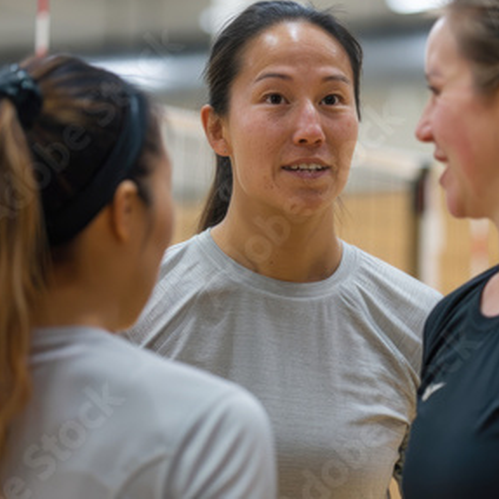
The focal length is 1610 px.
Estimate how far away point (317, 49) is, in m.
2.204
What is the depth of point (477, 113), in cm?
176.0
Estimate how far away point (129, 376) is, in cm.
146.6
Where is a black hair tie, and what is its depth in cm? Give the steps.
Location: (18, 93)
Edge pixels: (0, 73), (37, 115)
Apparent size = sqrt((37 - 0)^2 + (115 - 73)^2) = 56 px
True size: about 5.2 cm
Depth = focal length * true size / apparent size = 1610 * 5.2 / 56 = 149.5 cm
